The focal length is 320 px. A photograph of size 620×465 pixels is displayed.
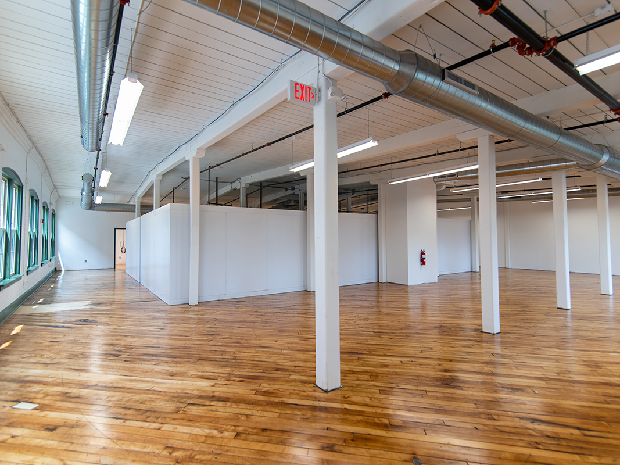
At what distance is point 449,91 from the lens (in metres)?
3.31

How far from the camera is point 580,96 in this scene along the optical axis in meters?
4.52

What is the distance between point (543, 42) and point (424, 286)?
7766 millimetres

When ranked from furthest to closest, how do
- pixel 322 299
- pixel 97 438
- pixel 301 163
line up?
pixel 301 163, pixel 322 299, pixel 97 438

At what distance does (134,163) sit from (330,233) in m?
7.72

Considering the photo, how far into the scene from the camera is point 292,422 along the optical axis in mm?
2537

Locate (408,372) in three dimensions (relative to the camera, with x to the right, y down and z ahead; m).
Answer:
(1.08, 1.54, 3.56)

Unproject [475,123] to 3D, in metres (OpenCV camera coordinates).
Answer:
(2.00, -1.32, 3.98)

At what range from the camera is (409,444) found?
2.30 metres

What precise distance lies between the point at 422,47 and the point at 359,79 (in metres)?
0.85

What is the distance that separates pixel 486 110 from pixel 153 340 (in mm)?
5304

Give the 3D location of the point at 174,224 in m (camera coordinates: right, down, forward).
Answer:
(-3.16, -0.19, 7.22)

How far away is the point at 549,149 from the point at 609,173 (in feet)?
11.3

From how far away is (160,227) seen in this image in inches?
309

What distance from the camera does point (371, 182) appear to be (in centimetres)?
1056

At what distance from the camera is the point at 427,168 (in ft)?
29.3

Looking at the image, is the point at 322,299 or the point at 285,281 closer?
the point at 322,299

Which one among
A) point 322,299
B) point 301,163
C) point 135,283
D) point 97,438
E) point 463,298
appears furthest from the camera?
point 135,283

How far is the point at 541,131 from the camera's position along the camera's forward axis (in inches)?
177

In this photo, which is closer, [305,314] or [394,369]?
[394,369]

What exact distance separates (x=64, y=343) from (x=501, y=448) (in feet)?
17.2

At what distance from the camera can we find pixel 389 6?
9.13 feet

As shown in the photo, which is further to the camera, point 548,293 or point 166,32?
point 548,293
